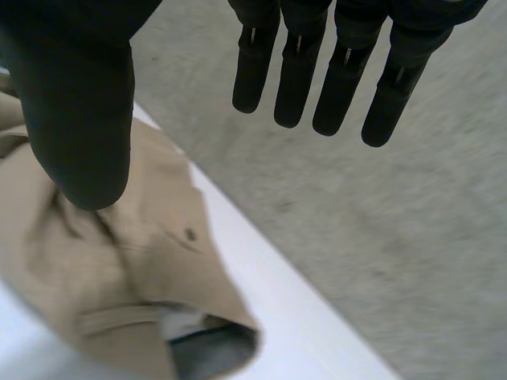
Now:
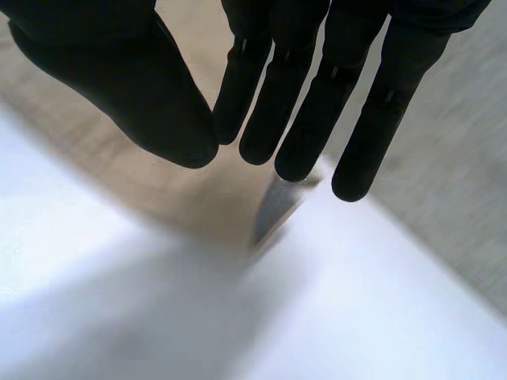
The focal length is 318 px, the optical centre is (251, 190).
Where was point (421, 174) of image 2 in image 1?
[305, 218]
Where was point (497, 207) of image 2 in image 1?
[364, 249]
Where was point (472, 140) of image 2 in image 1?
[344, 191]
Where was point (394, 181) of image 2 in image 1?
[283, 224]
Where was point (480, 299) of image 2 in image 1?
[352, 328]
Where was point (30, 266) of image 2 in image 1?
out of view
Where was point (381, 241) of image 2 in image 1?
[267, 283]
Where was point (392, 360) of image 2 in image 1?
out of view
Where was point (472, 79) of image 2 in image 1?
[343, 139]
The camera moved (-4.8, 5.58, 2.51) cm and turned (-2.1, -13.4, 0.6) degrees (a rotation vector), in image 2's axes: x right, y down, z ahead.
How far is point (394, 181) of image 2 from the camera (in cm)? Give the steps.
Match in image 1: (283, 224)
Lens distortion: small
Without the rotation = (283, 224) rotated by (2.1, 13.4, -0.6) degrees = (361, 213)
Disparity in x = 361 - 394 = -33 px
Pixels from centre = 361 - 251 = 110 px
Depth = (focal length × move right - pixels from centre × move ahead) / disparity = (318 × (-4.8) - 110 × 2.51) / (-33) = (-1526.4 - 276.1) / (-33) = -1802.5 / (-33) = 54.6 cm
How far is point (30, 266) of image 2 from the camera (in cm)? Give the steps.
Match in image 1: out of view, so can't triangulate
Depth by eye ≈ 23.2 cm
